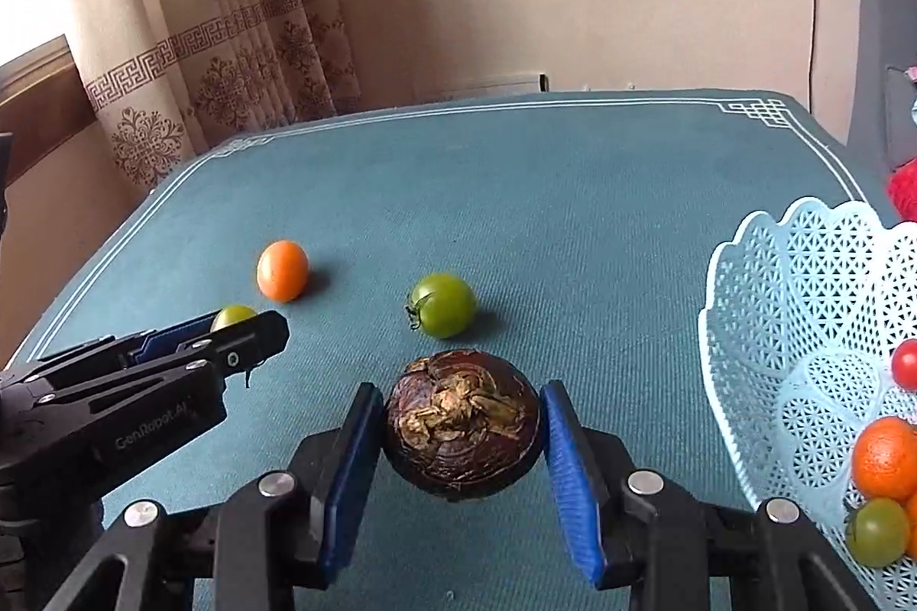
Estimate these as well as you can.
- Is a left pan the correct fix for the light blue lattice basket near (815, 295) being off-centre?
= no
- If a hand at the photo's centre reaches for the light blue lattice basket near (815, 295), does it go left or right?
= right
